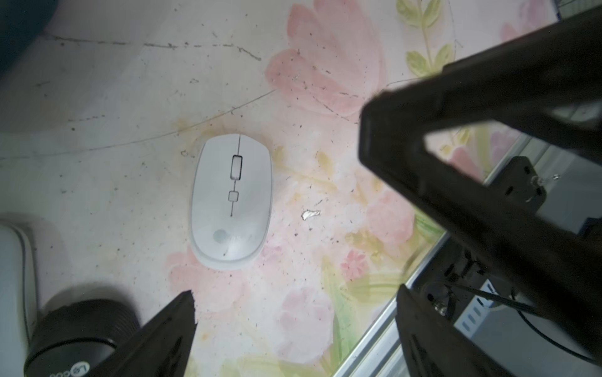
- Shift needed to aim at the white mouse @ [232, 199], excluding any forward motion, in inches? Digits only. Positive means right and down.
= [-1.8, -0.4]
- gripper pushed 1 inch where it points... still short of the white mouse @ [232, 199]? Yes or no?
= Yes
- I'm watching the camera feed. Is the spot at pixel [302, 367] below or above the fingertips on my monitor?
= Below
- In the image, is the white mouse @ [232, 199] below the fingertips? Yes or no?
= No
